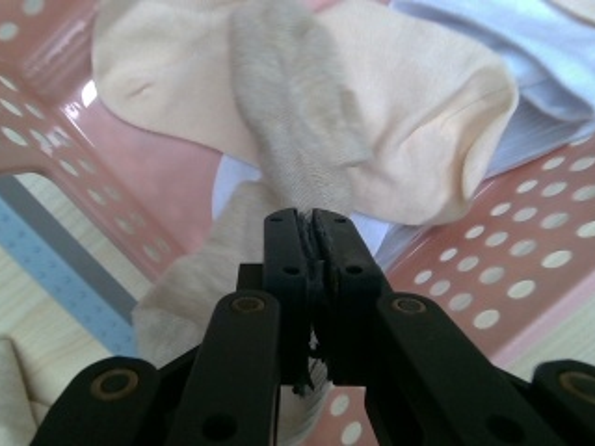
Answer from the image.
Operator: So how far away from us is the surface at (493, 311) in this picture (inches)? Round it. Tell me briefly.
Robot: Around 6 inches.
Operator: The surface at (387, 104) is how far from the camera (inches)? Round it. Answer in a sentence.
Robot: It's 7 inches away.
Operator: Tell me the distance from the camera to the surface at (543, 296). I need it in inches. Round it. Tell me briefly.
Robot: About 5 inches.
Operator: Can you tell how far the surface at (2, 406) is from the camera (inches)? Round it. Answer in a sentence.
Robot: That's 7 inches.
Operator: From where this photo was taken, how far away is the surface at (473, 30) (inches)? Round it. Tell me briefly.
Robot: Somewhere near 7 inches.
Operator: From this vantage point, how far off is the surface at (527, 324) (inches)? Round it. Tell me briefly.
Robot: Roughly 5 inches from the viewpoint.
